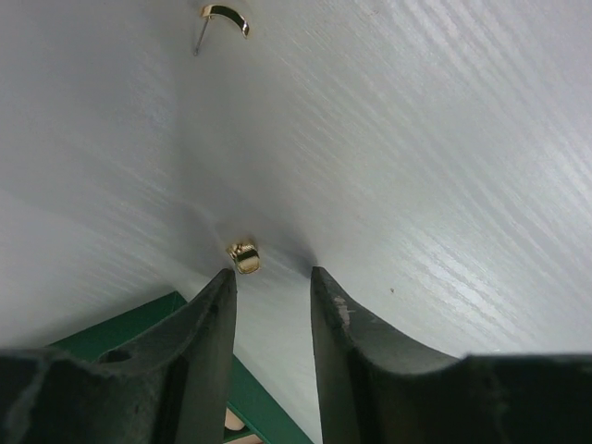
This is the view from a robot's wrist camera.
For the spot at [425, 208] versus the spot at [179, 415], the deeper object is the spot at [425, 208].
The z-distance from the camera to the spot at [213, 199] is 13.0cm.
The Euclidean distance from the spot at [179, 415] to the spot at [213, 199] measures 7.9cm.
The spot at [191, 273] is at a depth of 14.6cm.
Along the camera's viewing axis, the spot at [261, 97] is 11.3cm out.
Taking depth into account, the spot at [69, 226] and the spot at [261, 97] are 7.8cm apart.
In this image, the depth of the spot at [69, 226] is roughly 13.1cm.
